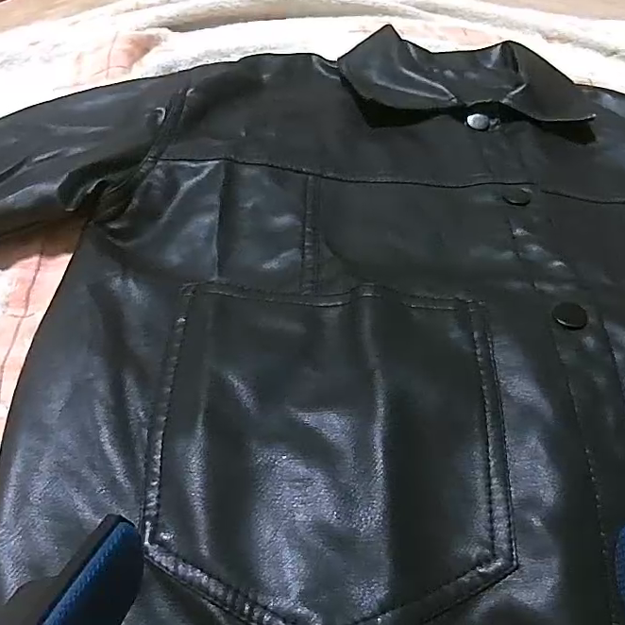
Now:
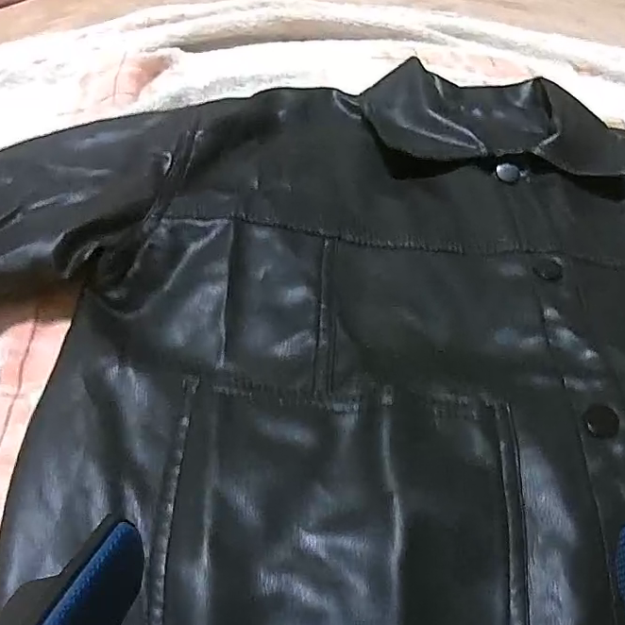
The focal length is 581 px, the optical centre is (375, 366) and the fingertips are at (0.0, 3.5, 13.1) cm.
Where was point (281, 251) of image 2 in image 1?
[269, 185]
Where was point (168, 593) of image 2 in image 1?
[165, 465]
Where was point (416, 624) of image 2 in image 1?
[402, 489]
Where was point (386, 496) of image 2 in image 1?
[369, 372]
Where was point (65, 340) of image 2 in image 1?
[68, 268]
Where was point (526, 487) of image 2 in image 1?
[501, 370]
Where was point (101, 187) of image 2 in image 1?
[100, 140]
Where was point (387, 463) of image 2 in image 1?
[369, 344]
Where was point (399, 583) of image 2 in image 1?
[384, 450]
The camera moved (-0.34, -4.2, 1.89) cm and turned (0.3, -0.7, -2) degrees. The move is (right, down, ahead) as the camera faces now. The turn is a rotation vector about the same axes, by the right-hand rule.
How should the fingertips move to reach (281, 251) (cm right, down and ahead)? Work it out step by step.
Match in image 1: (269, 185)
Lens distortion: too large to triangulate
Estimated depth ≈ 28.8 cm
Right of the camera ≈ -4.8 cm
Down from the camera ≈ -5.9 cm
Offset = (right, down, depth) - fingertips = (-4.8, -5.9, 28.8) - (0.0, 3.5, 13.1) = (-4.8, -9.4, 15.7) cm
Would closing now pinch that exact spot? no
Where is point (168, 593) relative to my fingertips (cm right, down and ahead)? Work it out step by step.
Match in image 1: (165, 465)
Lens distortion: too large to triangulate
Estimated depth ≈ 17.5 cm
Right of the camera ≈ -6.9 cm
Down from the camera ≈ 7.6 cm
Offset = (right, down, depth) - fingertips = (-6.9, 7.6, 17.5) - (0.0, 3.5, 13.1) = (-6.9, 4.1, 4.4) cm
Would closing now pinch that exact spot? no
